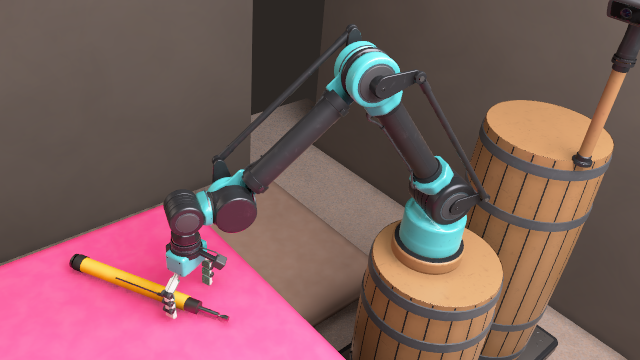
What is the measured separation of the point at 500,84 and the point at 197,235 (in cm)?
156.8

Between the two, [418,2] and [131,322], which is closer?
[131,322]

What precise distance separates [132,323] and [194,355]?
6.59 inches

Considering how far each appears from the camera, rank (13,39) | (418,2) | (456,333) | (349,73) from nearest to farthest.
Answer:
1. (349,73)
2. (456,333)
3. (13,39)
4. (418,2)

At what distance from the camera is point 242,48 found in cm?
267.0

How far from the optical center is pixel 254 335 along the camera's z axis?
1226 mm

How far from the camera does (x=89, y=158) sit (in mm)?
2411

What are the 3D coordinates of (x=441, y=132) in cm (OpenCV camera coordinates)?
(56.5, -22.1, 258.6)

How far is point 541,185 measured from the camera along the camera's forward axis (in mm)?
1511

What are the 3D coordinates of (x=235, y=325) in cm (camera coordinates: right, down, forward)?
(-18.9, 32.6, 124.4)

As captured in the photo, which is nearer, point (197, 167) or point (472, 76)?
point (472, 76)

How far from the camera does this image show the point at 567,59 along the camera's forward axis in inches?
79.69

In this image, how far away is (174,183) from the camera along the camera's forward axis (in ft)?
9.173

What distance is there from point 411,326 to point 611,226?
43.72 inches

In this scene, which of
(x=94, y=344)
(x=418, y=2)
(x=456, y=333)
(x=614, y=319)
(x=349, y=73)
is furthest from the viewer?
(x=418, y=2)

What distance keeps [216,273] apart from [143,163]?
140.1cm

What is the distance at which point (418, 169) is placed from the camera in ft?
4.336

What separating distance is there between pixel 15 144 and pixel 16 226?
15.18 inches

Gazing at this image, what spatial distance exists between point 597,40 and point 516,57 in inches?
12.46

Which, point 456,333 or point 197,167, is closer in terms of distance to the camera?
point 456,333

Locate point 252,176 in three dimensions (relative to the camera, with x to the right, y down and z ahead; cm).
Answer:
(-13.9, -0.7, 114.7)

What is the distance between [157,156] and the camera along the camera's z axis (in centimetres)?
264.6

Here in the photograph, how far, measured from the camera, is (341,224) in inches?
109.64
